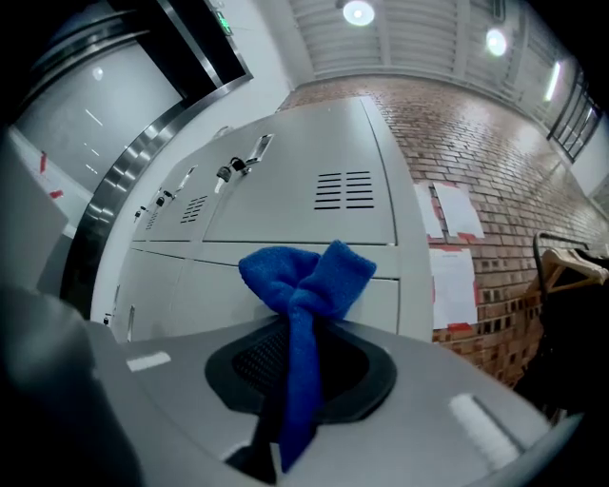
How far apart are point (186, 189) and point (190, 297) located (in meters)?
0.32

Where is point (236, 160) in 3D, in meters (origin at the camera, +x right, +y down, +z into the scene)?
(-0.117, -0.140, 0.210)

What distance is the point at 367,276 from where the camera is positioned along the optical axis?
0.302ft

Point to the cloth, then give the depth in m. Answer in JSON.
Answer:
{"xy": [306, 286], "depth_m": 0.099}

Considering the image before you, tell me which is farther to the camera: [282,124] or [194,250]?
[282,124]

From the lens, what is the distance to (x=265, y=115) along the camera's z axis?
139.6 centimetres

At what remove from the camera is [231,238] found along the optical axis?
0.18m

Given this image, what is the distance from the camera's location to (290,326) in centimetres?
9.3

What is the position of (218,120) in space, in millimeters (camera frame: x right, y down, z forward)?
(-658, -928, 787)

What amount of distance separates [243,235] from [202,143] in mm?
1031

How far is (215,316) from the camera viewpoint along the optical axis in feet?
0.45

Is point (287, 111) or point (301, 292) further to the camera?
point (287, 111)

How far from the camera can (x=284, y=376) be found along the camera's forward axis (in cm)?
8.5

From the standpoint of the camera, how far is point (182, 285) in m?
0.17

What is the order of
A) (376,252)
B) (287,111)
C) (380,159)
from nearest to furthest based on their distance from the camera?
(376,252)
(380,159)
(287,111)

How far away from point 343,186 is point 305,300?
0.438 ft

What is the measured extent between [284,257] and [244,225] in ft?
0.32

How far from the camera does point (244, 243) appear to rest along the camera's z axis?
0.553 ft
